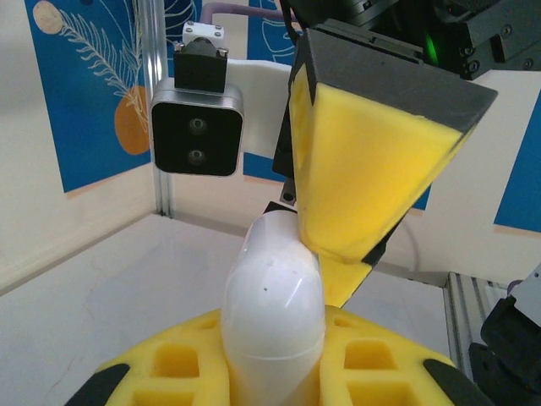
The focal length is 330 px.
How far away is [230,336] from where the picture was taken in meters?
0.060

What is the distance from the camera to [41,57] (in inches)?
22.24

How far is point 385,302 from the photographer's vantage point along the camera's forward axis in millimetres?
598

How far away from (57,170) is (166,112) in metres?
0.604

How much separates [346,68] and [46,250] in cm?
72.8

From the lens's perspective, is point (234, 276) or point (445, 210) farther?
point (445, 210)

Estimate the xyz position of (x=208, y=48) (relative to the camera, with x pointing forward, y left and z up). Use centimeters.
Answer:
(14.8, 2.8, 6.9)

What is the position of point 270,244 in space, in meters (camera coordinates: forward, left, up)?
(0.072, 0.000, -0.009)

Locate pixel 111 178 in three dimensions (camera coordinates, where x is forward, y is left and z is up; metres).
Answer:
(0.756, 0.365, 0.054)

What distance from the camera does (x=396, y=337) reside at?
70mm

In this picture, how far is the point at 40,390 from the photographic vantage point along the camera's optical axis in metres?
0.406

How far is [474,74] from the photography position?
0.622 feet

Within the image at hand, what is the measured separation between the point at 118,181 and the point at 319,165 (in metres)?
0.797

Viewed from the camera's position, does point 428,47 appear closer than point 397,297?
Yes

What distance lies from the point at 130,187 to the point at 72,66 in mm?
297

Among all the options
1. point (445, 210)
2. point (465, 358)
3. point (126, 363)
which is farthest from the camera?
point (445, 210)

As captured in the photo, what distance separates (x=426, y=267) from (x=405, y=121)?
0.732 m

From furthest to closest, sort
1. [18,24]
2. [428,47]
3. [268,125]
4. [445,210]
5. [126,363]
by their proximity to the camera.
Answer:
[445,210]
[18,24]
[428,47]
[268,125]
[126,363]

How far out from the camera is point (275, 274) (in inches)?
2.45

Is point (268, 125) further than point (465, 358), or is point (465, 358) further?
point (465, 358)

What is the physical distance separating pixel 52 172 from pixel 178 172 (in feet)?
1.917

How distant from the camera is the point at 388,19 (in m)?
0.191

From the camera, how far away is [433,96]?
0.082m
